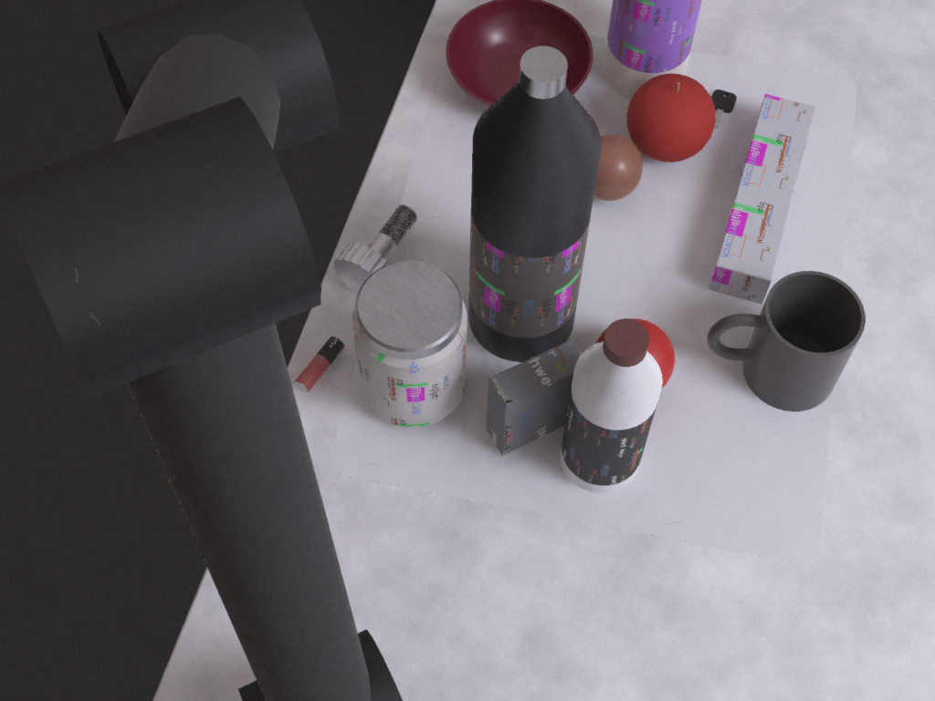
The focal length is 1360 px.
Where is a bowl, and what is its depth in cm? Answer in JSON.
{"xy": [503, 41], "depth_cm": 126.6}
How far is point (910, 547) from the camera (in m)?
1.035
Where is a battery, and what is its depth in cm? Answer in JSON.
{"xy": [319, 364], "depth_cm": 109.1}
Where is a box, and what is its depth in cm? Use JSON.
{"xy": [762, 200], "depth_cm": 114.5}
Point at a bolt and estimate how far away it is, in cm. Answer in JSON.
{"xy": [377, 251], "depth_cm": 112.1}
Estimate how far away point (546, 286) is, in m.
1.010
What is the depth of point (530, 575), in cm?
102.0
